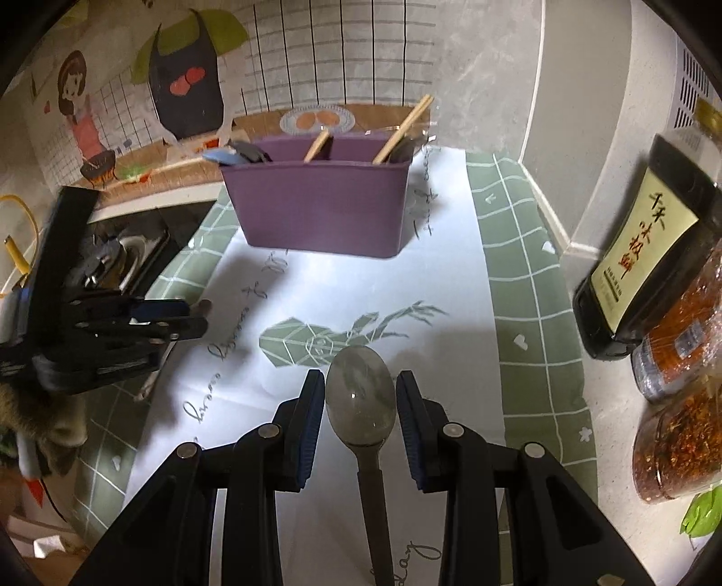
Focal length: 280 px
Tell me the distance between the camera and the surface at <351, 112>.
1: 13 inches
2: 20 inches
Answer: 1
what's the real distance the surface at <392, 114> to the purple utensil caddy @ <320, 203>
1: 5 inches
2: 8 inches
Answer: 2
Does the surface at <562, 272> appear closer to the camera than the surface at <392, 114> in this picture?
1: Yes
2: No
Answer: 1
Please identify which of the surface at <317, 346> and the surface at <228, 453> is nearest the camera.
1: the surface at <317, 346>
2: the surface at <228, 453>
Answer: 2
Let me know the depth of the purple utensil caddy @ <320, 203>.
1: 17 inches
2: 10 inches
Answer: 2
how far apart the surface at <511, 323> and the surface at <562, 272>
1: 5 inches
2: 3 inches
Answer: 2
what is distance of the surface at <511, 323> to the camera
1: 9 inches
2: 16 inches
3: 5 inches
Answer: 1
What depth does the camera see the surface at <274, 89> at?
1: 19 inches
2: 12 inches
3: 8 inches
Answer: 2
